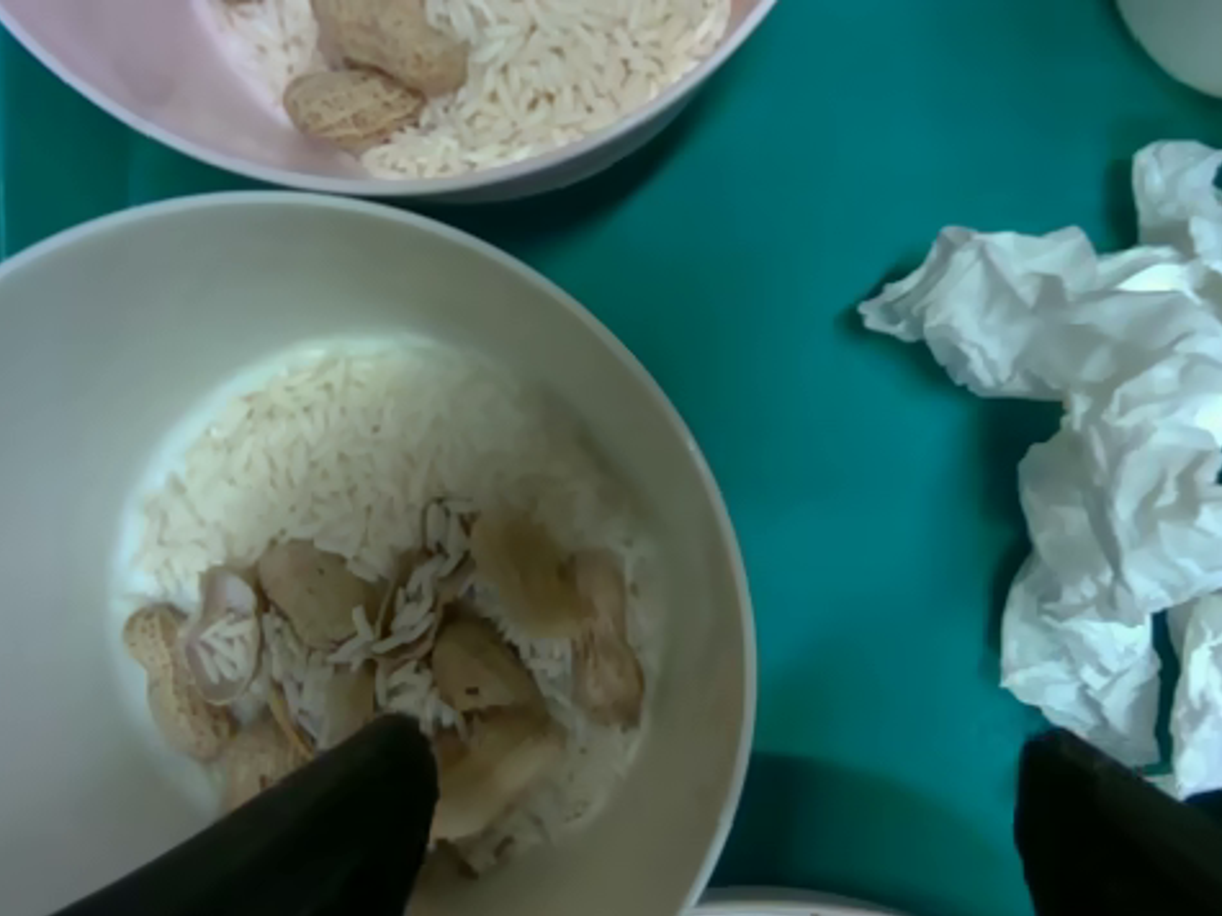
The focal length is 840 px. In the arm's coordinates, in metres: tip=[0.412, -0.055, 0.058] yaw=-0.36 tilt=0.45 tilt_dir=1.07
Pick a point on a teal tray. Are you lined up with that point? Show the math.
Teal tray: at (906, 117)
Spot straight below the gripper: (706, 677)
Offset right in the picture ≈ 0.037 m
Offset up in the picture ≈ 0.097 m
Picture right, in the arm's axes = (cos(yaw), sin(yaw)) = (cos(-0.36), sin(-0.36)) = (0.936, -0.352)
Picture up, in the arm's axes = (-sin(yaw), cos(yaw)) = (0.352, 0.936)
Move = offset right × picture right + offset up × picture up = 0.037 × (0.936, -0.352) + 0.097 × (0.352, 0.936) = (0.069, 0.078) m
Target = tip + move = (0.412, -0.055) + (0.069, 0.078) = (0.481, 0.023) m
Length of the move = √(0.069² + 0.078²) = 0.104 m
Lined up (within 0.02 m)? 0.104 ≥ 0.02, so no
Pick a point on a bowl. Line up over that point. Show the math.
Bowl: at (83, 346)
Spot straight below the gripper: (706, 677)
Offset right in the picture ≈ -0.084 m
Offset up in the picture ≈ 0.048 m
Picture right, in the arm's axes = (cos(yaw), sin(yaw)) = (cos(-0.36), sin(-0.36)) = (0.936, -0.352)
Picture up, in the arm's axes = (-sin(yaw), cos(yaw)) = (0.352, 0.936)
Move = offset right × picture right + offset up × picture up = -0.084 × (0.936, -0.352) + 0.048 × (0.352, 0.936) = (-0.062, 0.074) m
Target = tip + move = (0.412, -0.055) + (-0.062, 0.074) = (0.350, 0.019) m
Length of the move = √((-0.062)² + 0.074²) = 0.097 m
Lined up already (within 0.02 m)? 0.097 ≥ 0.02, so no
